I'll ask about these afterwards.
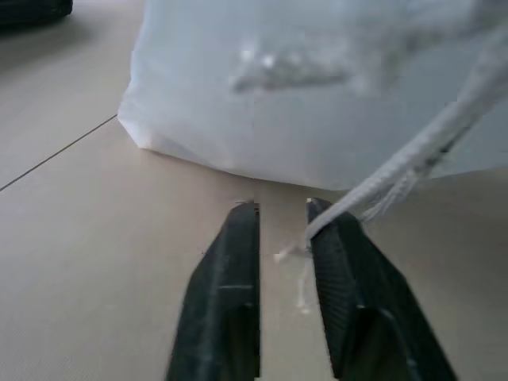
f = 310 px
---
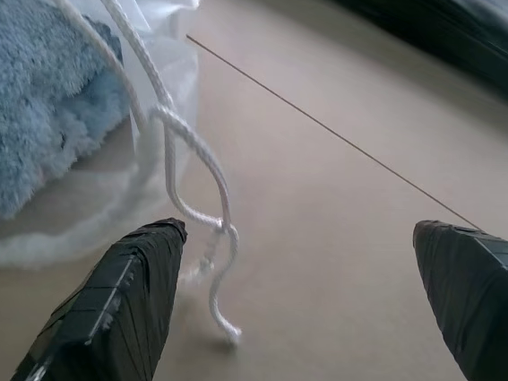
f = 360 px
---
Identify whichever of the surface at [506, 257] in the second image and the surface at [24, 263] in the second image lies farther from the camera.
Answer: the surface at [24, 263] in the second image
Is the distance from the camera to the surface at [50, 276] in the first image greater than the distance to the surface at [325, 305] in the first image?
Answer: yes
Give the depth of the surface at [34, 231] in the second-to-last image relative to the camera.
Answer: about 14.7 cm
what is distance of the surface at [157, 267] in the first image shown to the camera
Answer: about 14.5 cm
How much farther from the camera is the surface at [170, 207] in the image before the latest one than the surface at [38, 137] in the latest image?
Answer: 5.1 cm
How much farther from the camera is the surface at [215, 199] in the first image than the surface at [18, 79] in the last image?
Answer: 6.7 cm
